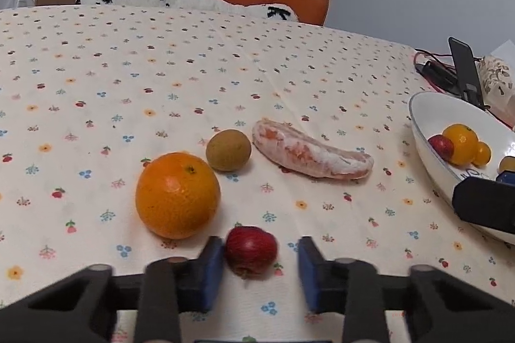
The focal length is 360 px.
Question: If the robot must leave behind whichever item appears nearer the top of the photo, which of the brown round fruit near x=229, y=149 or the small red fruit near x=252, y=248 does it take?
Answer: The small red fruit

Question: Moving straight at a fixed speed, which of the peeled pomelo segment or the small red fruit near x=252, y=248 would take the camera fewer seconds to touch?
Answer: The small red fruit

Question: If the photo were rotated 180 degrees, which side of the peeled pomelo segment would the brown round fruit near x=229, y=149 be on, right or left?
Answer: Right

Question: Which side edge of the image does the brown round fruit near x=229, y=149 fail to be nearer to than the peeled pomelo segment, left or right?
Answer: Right

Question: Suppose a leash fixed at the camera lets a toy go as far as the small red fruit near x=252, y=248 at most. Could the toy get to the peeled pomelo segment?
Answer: No

